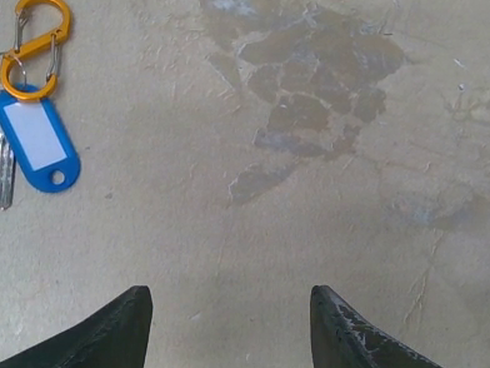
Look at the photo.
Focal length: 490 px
Where would the blue-tagged key seen at x=31, y=124 land, bottom or top, once the image is given a quarter-turn counterclockwise?
Options: bottom | top
-> bottom
If the gripper sweeps from the far left of the camera view to the far right, does it pass the orange clip after or before passing its current position?
Options: after | before
-> before
Which sideways direction, left or right, would not bring the gripper nearer to the orange clip as the camera sees it?
Options: left | right
-> right
Suppose a haze effect is added that grows stronger toward the top of the picture; which of the blue-tagged key seen at x=31, y=124 or the orange clip looks hazier?
Options: the orange clip | the blue-tagged key
-> the orange clip
